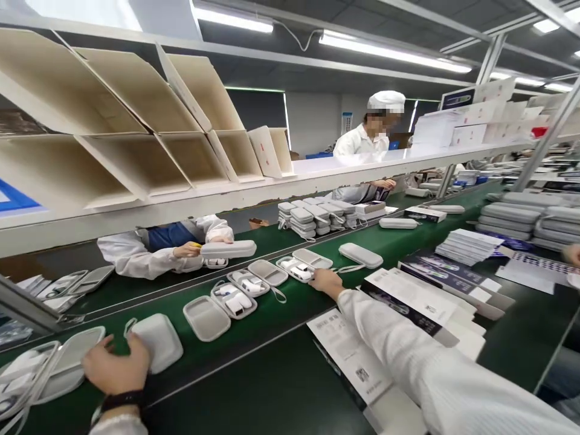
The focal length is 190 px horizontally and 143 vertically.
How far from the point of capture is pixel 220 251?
609 millimetres

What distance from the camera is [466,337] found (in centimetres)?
37.4

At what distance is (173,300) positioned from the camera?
0.742 metres

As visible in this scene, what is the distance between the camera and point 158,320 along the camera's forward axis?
516 millimetres

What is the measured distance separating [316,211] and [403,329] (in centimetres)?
70.3

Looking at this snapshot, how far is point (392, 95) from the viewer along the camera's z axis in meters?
0.953

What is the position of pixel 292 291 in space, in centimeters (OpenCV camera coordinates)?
(1.0, 33.9, 65.3)

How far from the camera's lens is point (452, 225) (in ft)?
3.505

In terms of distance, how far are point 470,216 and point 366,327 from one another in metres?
1.132

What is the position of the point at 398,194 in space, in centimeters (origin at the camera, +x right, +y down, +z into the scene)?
(101.3, -27.8, 171.8)

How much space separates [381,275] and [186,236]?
0.850 meters

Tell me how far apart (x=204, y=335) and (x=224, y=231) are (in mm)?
442

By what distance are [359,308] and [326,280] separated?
174 mm

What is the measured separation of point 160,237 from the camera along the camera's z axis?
853 millimetres

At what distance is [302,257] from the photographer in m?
0.777

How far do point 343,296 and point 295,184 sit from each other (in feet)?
1.199

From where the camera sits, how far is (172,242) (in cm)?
88.8

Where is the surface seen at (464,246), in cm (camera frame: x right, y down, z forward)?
(63.5, 14.0, 66.5)
